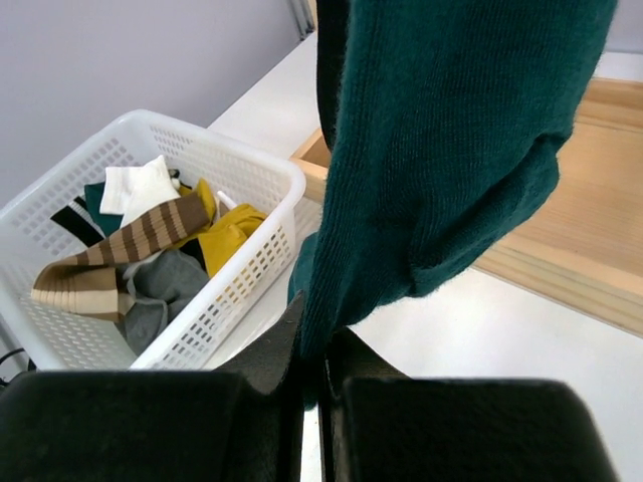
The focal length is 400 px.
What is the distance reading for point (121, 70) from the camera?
591 millimetres

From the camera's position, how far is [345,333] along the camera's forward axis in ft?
0.332

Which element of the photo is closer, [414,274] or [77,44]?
[414,274]

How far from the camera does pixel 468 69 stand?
81mm

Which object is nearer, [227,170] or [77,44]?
[227,170]

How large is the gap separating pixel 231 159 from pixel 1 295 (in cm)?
25.9

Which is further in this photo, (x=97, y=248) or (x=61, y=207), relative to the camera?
(x=61, y=207)

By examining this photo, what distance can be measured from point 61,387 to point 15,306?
0.421 m

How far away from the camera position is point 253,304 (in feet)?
1.361

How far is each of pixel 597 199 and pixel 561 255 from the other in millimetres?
120

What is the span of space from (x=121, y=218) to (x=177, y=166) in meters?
0.101

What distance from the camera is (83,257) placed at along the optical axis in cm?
41.1

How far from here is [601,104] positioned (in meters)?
0.406

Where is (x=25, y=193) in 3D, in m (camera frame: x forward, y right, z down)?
(0.477, -0.363, -0.063)

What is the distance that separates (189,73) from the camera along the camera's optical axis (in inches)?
26.48

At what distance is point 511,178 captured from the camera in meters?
0.100

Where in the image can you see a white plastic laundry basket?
(226, 295)

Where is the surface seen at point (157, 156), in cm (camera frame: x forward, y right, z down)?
(54.5, -22.9, -12.3)
